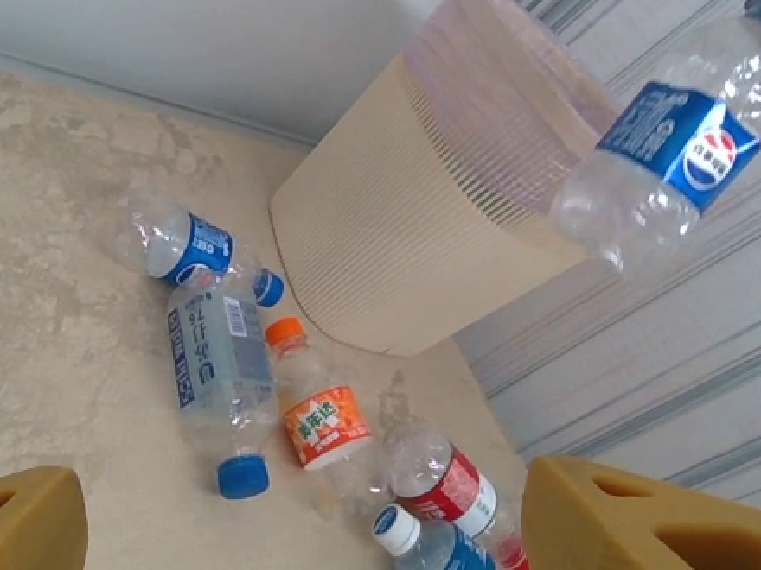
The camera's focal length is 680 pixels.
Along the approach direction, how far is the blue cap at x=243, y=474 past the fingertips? approx. 250 mm
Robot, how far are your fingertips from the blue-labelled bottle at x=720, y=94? approx. 315 mm
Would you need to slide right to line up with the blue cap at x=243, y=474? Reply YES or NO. NO
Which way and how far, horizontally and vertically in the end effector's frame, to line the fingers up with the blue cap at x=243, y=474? 34 mm to the left, 246 mm down
